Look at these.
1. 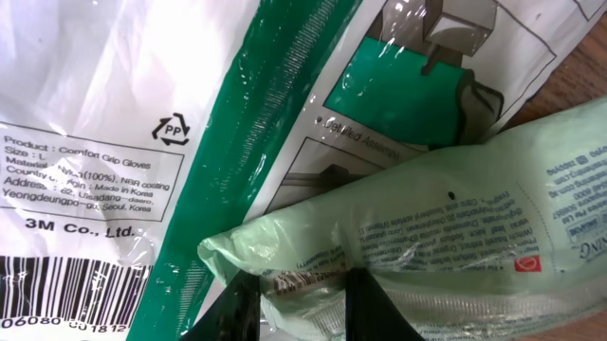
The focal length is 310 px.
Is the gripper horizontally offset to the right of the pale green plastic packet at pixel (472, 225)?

no

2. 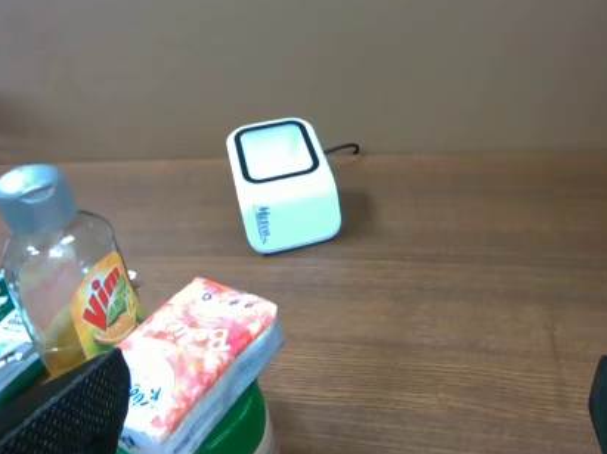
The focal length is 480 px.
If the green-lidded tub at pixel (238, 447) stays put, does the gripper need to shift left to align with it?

yes

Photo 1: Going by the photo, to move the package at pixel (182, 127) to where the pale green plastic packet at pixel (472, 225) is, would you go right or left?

right

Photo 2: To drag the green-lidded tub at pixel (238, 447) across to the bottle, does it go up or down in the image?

up

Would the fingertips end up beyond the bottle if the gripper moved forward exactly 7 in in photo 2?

yes

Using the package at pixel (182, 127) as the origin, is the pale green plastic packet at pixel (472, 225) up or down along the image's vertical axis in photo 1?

down

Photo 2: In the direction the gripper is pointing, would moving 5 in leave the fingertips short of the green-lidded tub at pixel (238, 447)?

no

